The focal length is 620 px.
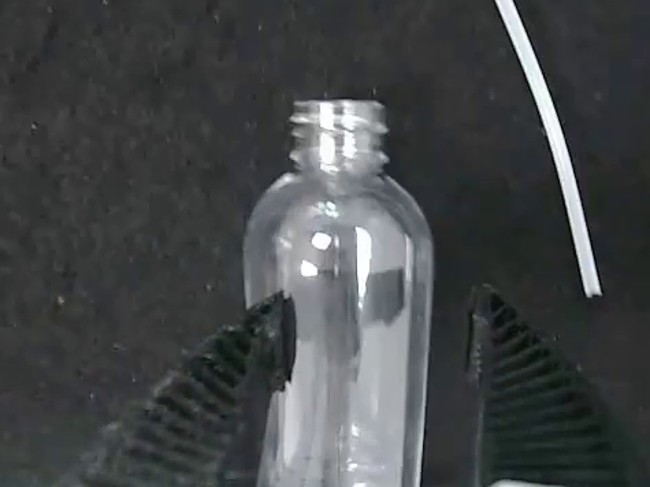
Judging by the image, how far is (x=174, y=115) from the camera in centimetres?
15.5

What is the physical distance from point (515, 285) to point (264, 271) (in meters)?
0.067

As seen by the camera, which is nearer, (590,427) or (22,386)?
(590,427)

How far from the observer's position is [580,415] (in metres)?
0.097

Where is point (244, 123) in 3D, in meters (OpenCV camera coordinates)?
(-0.020, -0.030, 0.155)

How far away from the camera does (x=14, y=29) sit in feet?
0.493

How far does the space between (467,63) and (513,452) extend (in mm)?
97

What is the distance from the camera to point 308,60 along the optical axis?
0.151m

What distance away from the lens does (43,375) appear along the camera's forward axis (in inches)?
6.79

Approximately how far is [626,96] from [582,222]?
33 mm

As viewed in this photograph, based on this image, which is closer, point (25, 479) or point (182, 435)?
point (182, 435)

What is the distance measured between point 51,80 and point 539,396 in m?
0.132

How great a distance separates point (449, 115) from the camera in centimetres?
15.5

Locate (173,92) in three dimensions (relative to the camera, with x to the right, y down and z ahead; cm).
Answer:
(-3.8, -3.8, 15.3)

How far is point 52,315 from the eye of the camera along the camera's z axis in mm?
168

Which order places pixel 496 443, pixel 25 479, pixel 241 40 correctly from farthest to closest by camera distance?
1. pixel 25 479
2. pixel 241 40
3. pixel 496 443

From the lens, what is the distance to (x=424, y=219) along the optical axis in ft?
0.526
